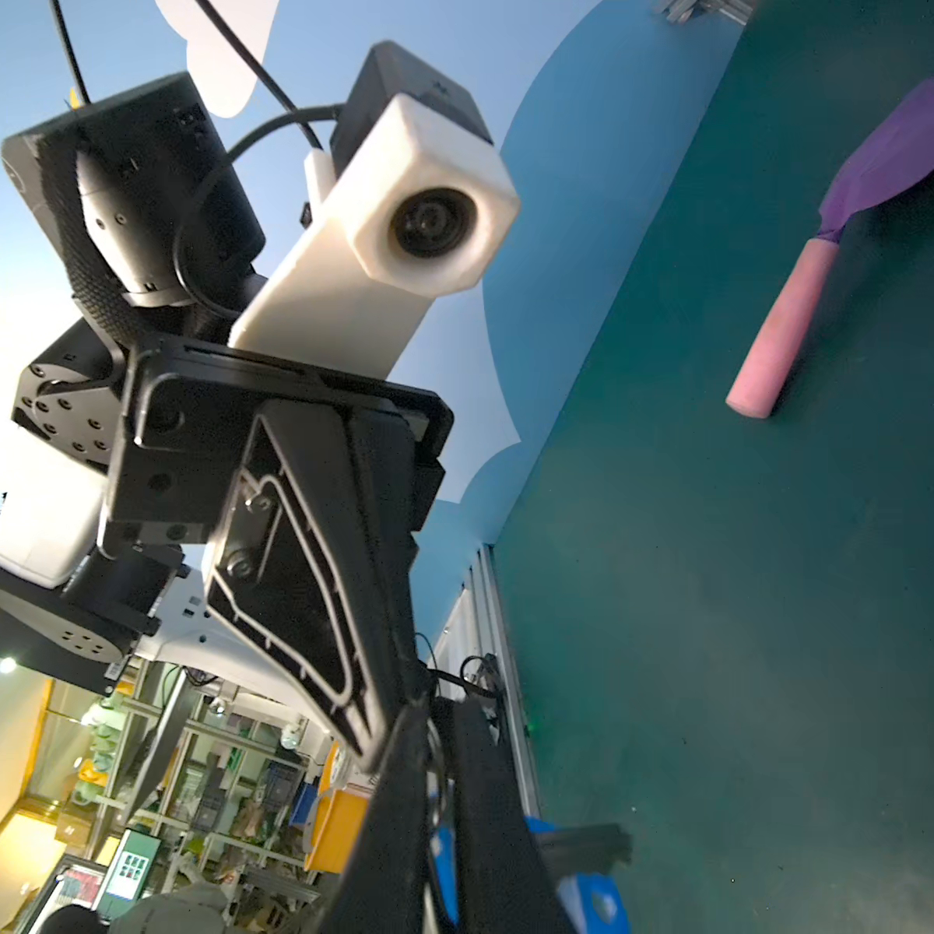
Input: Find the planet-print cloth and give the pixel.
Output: There isn't a planet-print cloth in this view.
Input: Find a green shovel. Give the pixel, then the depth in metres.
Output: I can't answer that: there isn't a green shovel in the photo.
